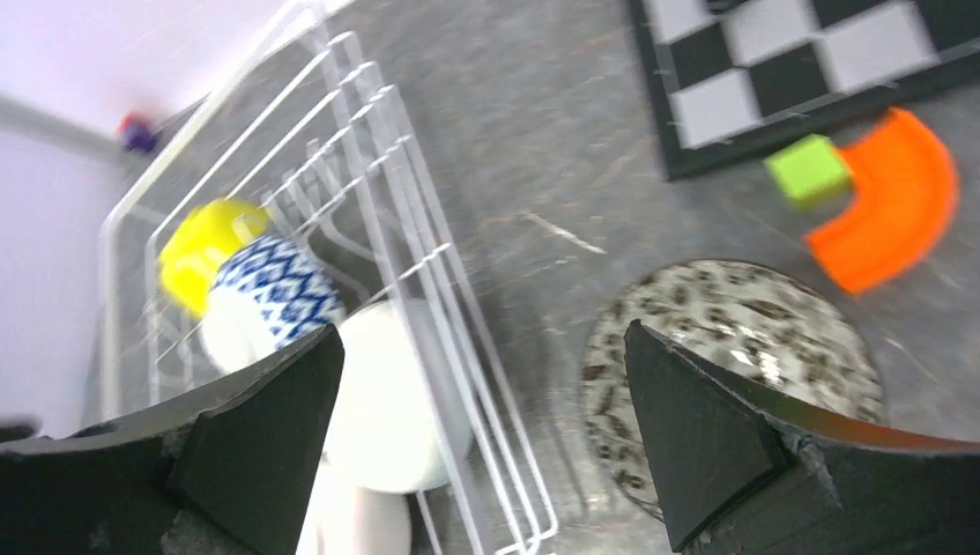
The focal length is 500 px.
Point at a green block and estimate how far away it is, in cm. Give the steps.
Pixel: (808, 168)
Edges: (794, 144), (824, 199)
Size in the image = sqrt((824 - 794)^2 + (199 - 144)^2) = 63 px
Real size: about 3.0 cm
Depth = focal length * real size / size in the image = 500 * 3.0 / 63 = 23.8 cm
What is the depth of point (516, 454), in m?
0.312
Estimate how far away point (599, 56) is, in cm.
34.2
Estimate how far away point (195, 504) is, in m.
0.075
